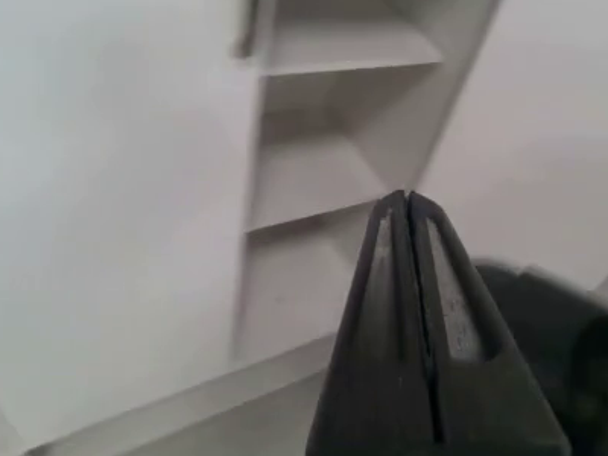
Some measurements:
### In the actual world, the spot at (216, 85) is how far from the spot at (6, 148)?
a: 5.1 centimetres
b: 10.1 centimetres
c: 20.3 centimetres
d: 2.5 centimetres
b

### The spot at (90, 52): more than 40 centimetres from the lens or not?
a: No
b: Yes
a

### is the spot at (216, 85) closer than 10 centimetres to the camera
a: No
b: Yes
a

